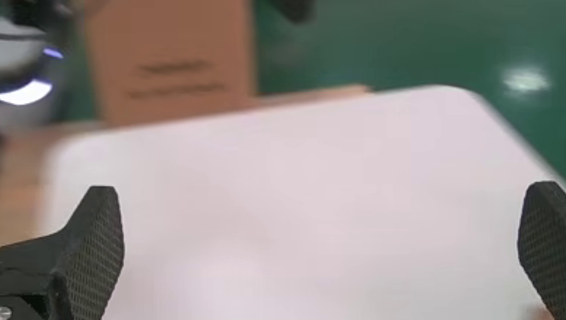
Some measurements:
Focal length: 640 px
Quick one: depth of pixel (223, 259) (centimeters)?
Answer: 61.0
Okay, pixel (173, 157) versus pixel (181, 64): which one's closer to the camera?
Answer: pixel (173, 157)
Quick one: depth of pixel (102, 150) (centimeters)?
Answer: 74.8
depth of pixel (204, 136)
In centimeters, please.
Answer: 77.9
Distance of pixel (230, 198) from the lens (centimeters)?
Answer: 68.4
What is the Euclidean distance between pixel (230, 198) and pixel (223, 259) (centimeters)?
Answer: 9.2
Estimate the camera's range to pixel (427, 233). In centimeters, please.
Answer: 64.8
